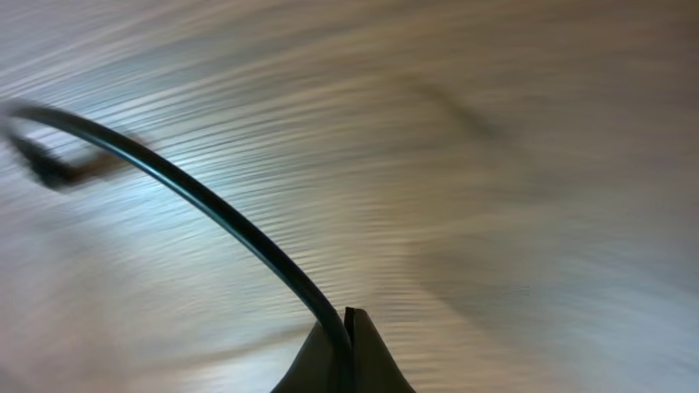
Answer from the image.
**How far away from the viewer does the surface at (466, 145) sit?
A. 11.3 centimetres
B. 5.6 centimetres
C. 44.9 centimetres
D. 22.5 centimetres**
A. 11.3 centimetres

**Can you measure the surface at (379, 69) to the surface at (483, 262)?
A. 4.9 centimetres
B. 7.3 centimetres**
B. 7.3 centimetres

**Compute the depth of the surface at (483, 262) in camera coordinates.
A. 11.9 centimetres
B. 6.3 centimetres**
A. 11.9 centimetres

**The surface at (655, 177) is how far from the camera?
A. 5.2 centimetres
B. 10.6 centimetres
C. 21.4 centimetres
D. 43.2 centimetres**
B. 10.6 centimetres

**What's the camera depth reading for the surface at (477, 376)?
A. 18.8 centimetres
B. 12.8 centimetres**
B. 12.8 centimetres

